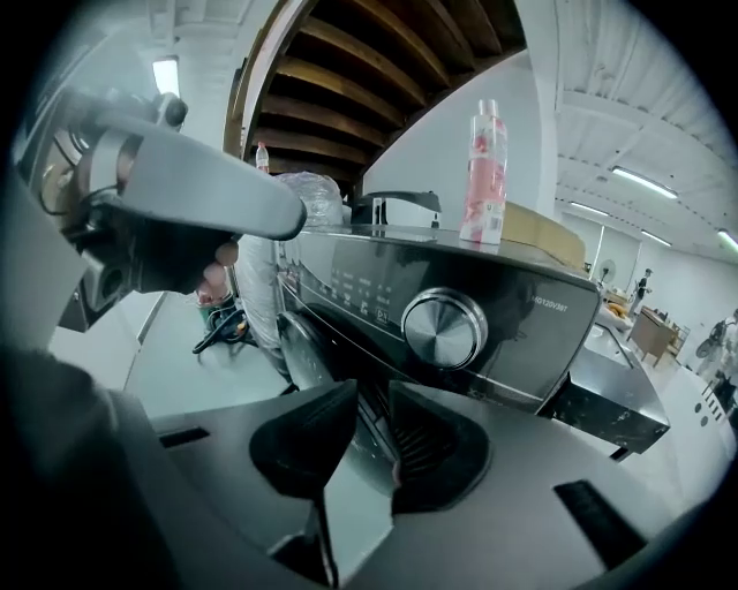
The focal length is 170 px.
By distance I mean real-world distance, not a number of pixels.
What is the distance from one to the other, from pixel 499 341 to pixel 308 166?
1.96 metres

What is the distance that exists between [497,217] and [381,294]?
0.19m

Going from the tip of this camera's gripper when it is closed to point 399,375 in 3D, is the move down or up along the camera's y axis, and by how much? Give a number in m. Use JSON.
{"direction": "down", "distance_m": 0.034}

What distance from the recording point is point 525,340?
0.314 feet

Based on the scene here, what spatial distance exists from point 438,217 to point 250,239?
1.24 metres

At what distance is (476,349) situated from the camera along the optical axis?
0.357 ft

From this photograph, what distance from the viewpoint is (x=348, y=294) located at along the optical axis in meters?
0.21

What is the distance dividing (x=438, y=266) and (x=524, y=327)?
75 millimetres

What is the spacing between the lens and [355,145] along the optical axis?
1.41m

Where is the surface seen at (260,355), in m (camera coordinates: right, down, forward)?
(-0.807, 0.421, 1.096)

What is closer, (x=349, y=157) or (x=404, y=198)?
(x=404, y=198)

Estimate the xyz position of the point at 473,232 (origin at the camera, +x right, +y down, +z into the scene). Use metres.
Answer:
(0.134, -0.086, 0.204)

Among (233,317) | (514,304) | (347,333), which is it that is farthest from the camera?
(233,317)

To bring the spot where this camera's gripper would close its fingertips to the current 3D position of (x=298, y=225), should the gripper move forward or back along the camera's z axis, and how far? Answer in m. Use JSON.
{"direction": "back", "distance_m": 0.027}

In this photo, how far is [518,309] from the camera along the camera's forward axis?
0.10 meters

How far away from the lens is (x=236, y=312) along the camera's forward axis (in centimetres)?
107.7

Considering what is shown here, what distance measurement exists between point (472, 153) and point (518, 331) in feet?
0.75

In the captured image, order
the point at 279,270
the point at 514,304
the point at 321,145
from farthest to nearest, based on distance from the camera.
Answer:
1. the point at 321,145
2. the point at 279,270
3. the point at 514,304

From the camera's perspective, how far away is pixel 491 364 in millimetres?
114

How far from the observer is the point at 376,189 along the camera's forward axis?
5.592 feet

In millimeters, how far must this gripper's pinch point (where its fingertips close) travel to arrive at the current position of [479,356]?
92

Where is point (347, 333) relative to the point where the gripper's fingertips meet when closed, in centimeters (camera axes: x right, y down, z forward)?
(-2.6, -0.3, 12.6)

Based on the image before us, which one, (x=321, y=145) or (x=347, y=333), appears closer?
(x=347, y=333)

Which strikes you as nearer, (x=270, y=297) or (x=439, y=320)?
(x=439, y=320)

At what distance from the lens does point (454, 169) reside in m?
1.17

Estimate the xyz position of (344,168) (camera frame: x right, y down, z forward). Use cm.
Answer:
(-31.2, -142.9, 167.3)
